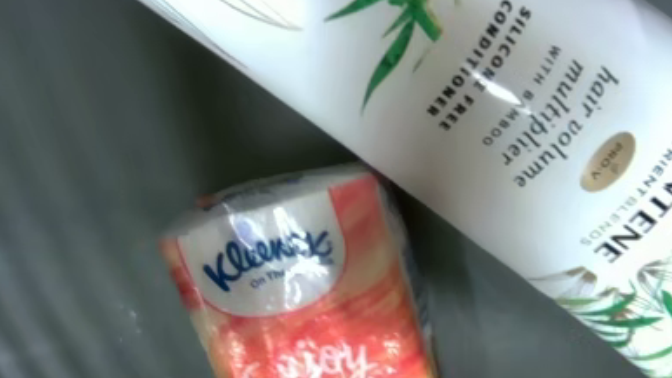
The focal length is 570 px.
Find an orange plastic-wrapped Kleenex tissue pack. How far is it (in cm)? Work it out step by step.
Location: (286, 255)
Endpoints: (208, 354), (419, 292)
Span in the image = √((419 − 208)² + (354 − 292)²) = 220 px
Physical span ≈ 5.3 cm
Depth = focal length × physical span / span in the image = 570 × 5.3 / 220 = 13.7 cm
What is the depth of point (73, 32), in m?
0.138
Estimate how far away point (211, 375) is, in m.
0.172
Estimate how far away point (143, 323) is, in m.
0.166
